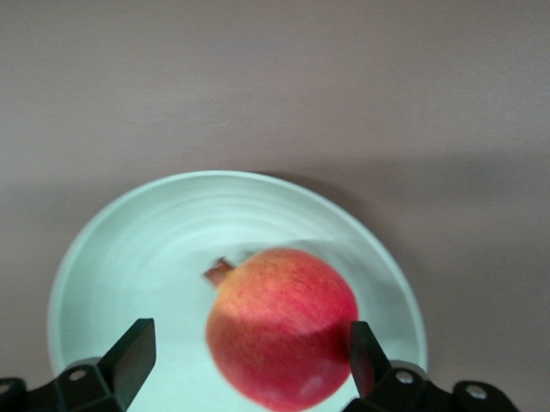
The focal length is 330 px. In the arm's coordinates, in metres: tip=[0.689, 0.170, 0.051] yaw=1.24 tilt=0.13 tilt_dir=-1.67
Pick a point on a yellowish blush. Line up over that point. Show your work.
Yellowish blush: pixel (234, 290)
Spot straight below the gripper: (255, 328)
Error right in the picture ~ -0.010 m
Error up in the picture ~ 0.020 m
Picture right, in the arm's axes = (cos(yaw), sin(yaw)) = (cos(1.24), sin(1.24)) = (0.325, 0.946)
Picture up, in the arm's axes = (-sin(yaw), cos(yaw)) = (-0.946, 0.325)
Move = error right * picture right + error up * picture up = -0.010 * (0.325, 0.946) + 0.020 * (-0.946, 0.325) = (-0.022, -0.003) m
New position = tip + move = (0.689, 0.170) + (-0.022, -0.003) = (0.667, 0.167) m
Length of the move = sqrt((-0.022)**2 + (-0.003)**2) = 0.022 m
Lined up before the move (within 0.02 m)? 0.022 >= 0.02, so no
